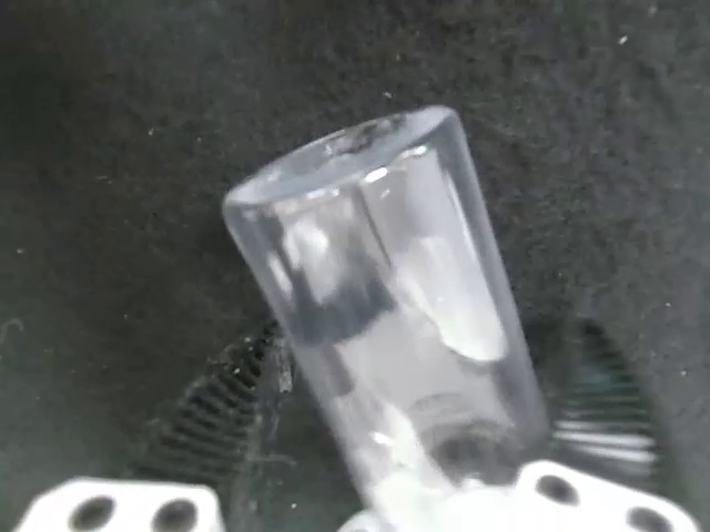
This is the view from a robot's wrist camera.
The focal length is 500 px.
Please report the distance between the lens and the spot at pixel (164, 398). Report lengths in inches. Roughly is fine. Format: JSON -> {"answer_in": 5}
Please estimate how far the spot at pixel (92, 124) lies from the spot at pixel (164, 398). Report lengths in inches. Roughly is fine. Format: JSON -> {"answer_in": 3}
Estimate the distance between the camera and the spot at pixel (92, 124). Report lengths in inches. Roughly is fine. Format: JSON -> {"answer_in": 4}
